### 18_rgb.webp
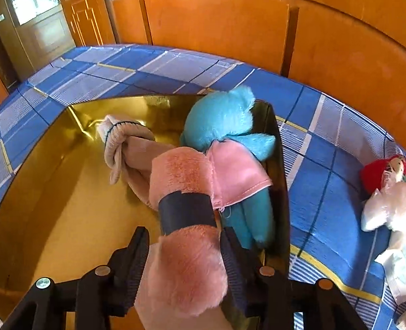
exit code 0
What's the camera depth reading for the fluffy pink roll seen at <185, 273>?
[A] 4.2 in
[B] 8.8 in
A
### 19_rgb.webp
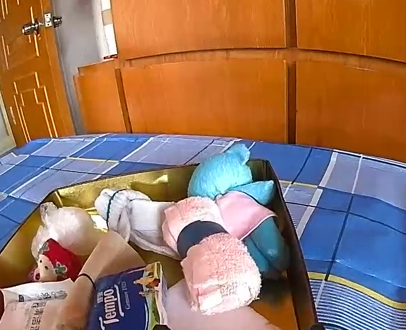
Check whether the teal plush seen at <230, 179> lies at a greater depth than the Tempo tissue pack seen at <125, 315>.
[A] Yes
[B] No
A
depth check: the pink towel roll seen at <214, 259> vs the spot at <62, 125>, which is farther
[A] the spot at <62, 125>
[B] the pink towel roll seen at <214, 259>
A
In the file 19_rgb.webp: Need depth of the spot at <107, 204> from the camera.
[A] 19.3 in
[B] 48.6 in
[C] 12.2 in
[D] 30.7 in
C
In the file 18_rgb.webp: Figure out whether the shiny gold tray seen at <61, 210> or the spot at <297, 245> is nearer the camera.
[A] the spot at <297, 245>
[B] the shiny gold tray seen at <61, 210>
A
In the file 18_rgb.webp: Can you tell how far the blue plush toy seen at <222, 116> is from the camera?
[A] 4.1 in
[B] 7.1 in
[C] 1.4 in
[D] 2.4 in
B
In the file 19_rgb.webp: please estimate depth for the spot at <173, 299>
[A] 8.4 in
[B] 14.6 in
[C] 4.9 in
A
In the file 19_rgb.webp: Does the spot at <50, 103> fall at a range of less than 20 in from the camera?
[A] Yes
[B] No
B
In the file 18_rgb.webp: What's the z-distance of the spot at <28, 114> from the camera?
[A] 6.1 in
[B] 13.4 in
B
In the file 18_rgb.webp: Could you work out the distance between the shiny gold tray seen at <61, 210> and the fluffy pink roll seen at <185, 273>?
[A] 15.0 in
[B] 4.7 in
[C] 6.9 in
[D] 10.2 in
C
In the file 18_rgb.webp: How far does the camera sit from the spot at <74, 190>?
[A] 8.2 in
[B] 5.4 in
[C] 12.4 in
A
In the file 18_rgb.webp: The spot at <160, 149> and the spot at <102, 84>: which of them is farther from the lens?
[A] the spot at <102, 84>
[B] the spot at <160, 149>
A
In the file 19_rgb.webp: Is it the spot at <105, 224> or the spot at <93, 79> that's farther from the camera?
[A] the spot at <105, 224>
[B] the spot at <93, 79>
B
